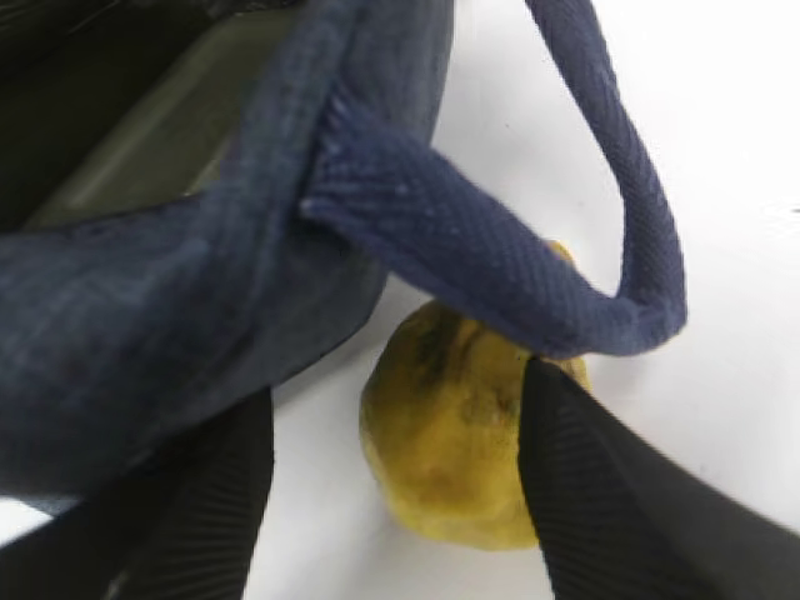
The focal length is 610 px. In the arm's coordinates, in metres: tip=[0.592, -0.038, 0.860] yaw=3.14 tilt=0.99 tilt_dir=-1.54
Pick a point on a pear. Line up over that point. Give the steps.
Pear: pixel (456, 431)
Spot straight below the gripper: (404, 464)
Error right in the image: about 0.013 m
Error up in the image: about 0.005 m
Image right, in the arm's axes = (cos(yaw), sin(yaw)) = (cos(3.14), sin(3.14)) = (-1.000, 0.002)
Image up, in the arm's axes = (-sin(yaw), cos(yaw)) = (-0.002, -1.000)
Move = error right * image right + error up * image up = 0.013 * (-1.000, 0.002) + 0.005 * (-0.002, -1.000) = (-0.013, -0.005) m
Target = tip + move = (0.592, -0.038) + (-0.013, -0.005) = (0.579, -0.043) m
Length of the move = sqrt((-0.013)^2 + (-0.005)^2) = 0.014 m
Lined up already (within 0.02 m)? 0.014 < 0.02, so yes
